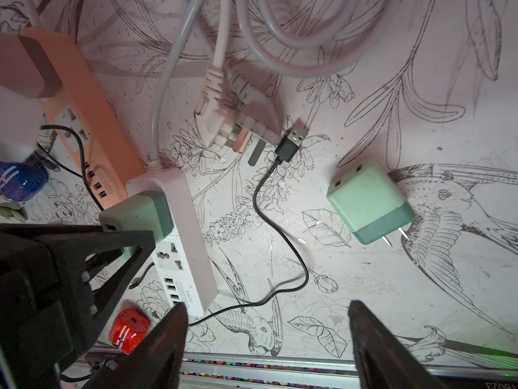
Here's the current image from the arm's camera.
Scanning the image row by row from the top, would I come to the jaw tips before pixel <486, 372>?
yes
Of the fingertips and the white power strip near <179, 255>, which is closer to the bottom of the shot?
the fingertips
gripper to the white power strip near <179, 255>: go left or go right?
left
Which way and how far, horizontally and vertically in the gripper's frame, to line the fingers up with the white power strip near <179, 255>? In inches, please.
left by 3.7 inches, down by 2.8 inches
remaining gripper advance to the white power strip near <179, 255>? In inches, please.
4.4 inches
